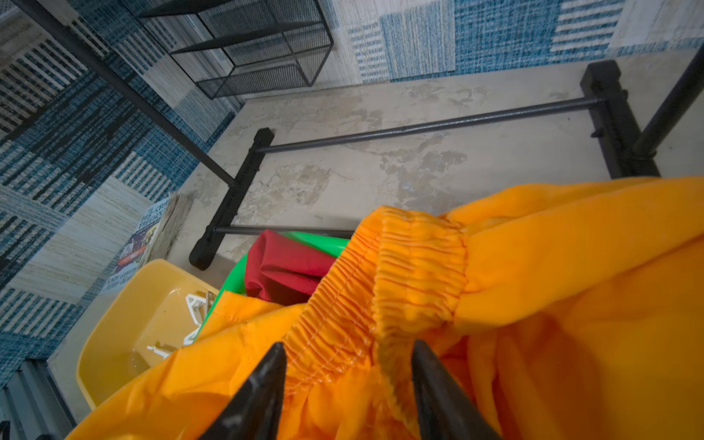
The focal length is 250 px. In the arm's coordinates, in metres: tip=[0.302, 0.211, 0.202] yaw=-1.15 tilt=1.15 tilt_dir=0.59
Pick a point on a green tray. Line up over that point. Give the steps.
Green tray: at (331, 245)
Where the gripper would land: (418, 396)
Offset right in the picture ≈ -0.052 m
Offset up in the picture ≈ 0.107 m
Picture right, in the arm's axes = (cos(yaw), sin(yaw)) = (cos(-1.15), sin(-1.15)) = (0.408, -0.913)
Picture up, in the arm's axes = (-sin(yaw), cos(yaw)) = (0.913, 0.408)
Move = offset right × picture right + offset up × picture up = -0.052 × (0.408, -0.913) + 0.107 × (0.913, 0.408) = (0.076, 0.091) m
New position = tip + move = (0.302, 0.211) + (0.076, 0.091) = (0.378, 0.302) m
Length of the move = √(0.076² + 0.091²) = 0.119 m
Lined up already (within 0.02 m)? 0.119 ≥ 0.02, so no
